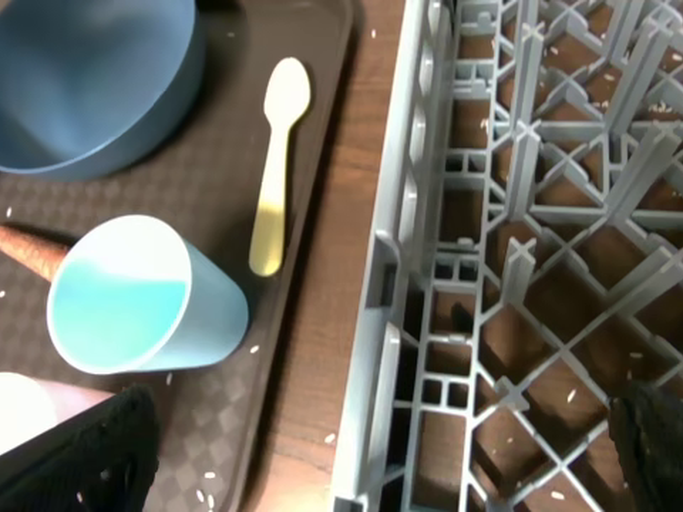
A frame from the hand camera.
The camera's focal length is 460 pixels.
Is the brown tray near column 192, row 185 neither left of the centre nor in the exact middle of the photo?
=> no
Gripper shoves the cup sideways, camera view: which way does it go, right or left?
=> left
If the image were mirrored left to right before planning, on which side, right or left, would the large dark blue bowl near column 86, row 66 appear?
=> right
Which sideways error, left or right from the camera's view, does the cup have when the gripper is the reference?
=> left
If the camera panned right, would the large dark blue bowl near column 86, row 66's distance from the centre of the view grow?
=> yes
